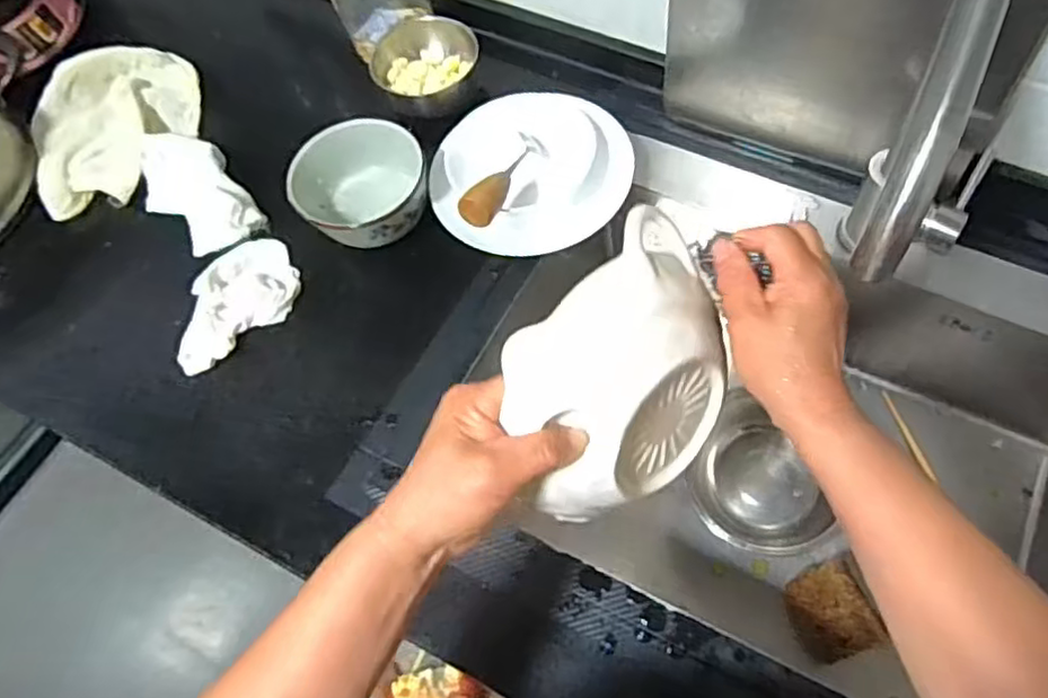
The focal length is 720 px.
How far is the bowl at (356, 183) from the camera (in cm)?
67.8
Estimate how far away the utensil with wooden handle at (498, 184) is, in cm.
66.8
